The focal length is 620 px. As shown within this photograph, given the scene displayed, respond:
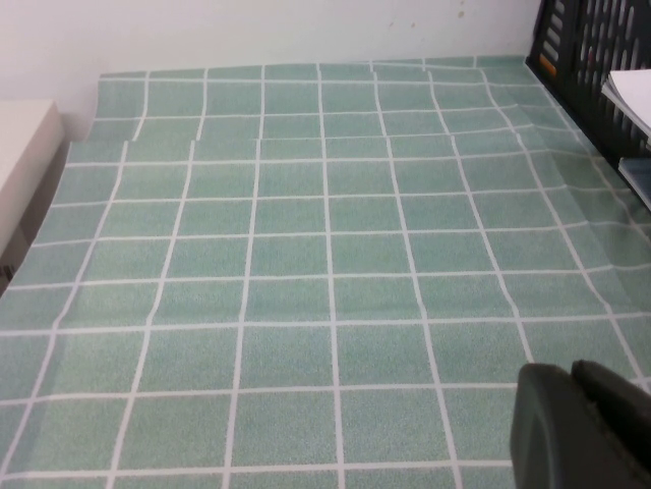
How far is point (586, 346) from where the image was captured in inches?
12.85

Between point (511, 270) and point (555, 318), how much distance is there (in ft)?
0.138

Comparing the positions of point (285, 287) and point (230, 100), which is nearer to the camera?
point (285, 287)

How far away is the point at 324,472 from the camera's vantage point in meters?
0.274

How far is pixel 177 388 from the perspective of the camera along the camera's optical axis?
30.7 cm

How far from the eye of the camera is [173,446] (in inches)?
11.15

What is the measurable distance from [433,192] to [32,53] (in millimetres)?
356

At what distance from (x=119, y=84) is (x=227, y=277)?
26.1cm

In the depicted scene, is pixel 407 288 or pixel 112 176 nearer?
pixel 407 288

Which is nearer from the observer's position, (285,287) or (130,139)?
(285,287)

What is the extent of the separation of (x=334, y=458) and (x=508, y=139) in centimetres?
30.7

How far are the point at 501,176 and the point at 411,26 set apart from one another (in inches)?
7.71

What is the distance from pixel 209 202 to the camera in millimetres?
426

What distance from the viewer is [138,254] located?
0.385 m

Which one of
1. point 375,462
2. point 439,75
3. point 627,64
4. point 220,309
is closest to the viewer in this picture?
point 375,462

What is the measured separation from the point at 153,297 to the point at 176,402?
76mm

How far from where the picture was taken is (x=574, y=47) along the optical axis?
19.63 inches

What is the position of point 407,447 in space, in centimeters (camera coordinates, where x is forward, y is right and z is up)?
(28.2, 3.6, -8.9)

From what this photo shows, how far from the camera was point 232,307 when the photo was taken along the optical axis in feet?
1.147

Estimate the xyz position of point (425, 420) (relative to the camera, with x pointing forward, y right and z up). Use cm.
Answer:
(29.3, 4.6, -8.0)

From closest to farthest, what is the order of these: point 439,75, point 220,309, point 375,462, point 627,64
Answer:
point 375,462 → point 220,309 → point 627,64 → point 439,75

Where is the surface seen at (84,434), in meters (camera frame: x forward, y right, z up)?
(0.288, -0.112, -0.085)

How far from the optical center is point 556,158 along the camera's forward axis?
0.464 meters
